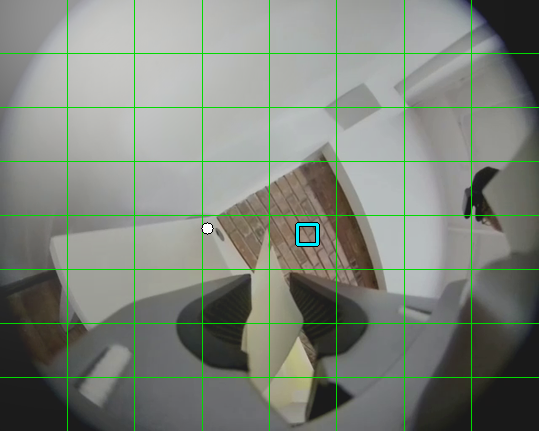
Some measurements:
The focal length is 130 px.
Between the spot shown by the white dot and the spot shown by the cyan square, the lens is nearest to the spot shown by the white dot.
